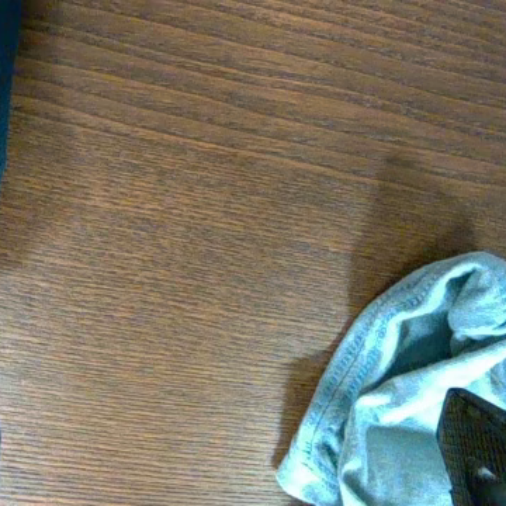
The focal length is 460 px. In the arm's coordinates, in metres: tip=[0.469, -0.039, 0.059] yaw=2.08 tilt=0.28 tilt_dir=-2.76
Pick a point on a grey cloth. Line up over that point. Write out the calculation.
Grey cloth: pixel (460, 329)
Where the gripper would land: (213, 313)
Gap right in the image ≈ 0.080 m
Gap up in the image ≈ 0.000 m
Image right, in the arm's axes = (cos(yaw), sin(yaw)) = (cos(2.08), sin(2.08)) = (-0.487, 0.873)
Image up, in the arm's axes = (-sin(yaw), cos(yaw)) = (-0.873, -0.487)
Move = gap right × image right + gap up × image up = 0.080 × (-0.487, 0.873) + 0.000 × (-0.873, -0.487) = (-0.039, 0.070) m
Goal = tip + move = (0.469, -0.039) + (-0.039, 0.070) = (0.430, 0.031) m
Distance to move = √((-0.039)² + 0.070²) = 0.080 m
Lined up to begin with (within 0.02 m)? 0.080 ≥ 0.02, so no
